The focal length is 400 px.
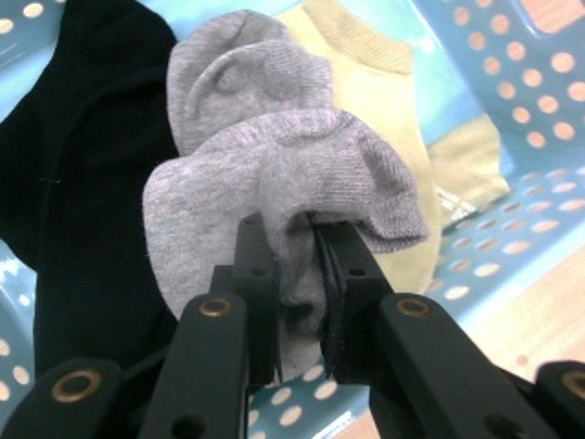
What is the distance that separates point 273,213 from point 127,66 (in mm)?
129

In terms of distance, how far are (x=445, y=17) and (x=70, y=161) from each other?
0.205 m

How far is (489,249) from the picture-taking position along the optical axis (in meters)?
0.169

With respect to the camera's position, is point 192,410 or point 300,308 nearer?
point 192,410

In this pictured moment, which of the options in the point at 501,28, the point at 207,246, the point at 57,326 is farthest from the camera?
the point at 501,28

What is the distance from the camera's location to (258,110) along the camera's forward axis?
0.546 feet

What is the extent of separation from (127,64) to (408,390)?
0.596ft

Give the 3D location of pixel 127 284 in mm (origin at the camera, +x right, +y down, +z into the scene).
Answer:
(-77, 30, 178)

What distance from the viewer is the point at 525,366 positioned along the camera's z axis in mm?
239

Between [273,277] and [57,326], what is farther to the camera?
[57,326]

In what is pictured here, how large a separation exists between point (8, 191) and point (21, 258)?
0.107ft

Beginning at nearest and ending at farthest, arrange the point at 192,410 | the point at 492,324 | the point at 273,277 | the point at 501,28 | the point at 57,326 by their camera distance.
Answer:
the point at 192,410
the point at 273,277
the point at 57,326
the point at 501,28
the point at 492,324

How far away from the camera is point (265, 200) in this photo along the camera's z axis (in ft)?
0.348

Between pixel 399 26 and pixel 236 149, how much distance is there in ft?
0.498

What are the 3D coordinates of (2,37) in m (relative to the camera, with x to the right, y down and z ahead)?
(-0.132, -0.083, 0.167)

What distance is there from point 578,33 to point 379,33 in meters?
0.085

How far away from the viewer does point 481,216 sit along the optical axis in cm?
20.1

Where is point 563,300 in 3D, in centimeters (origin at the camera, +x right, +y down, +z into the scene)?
(15.7, 4.7, 24.6)

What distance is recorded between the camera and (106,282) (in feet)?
0.574

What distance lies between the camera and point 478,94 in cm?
23.0

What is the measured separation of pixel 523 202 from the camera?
0.624ft

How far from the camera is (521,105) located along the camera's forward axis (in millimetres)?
213
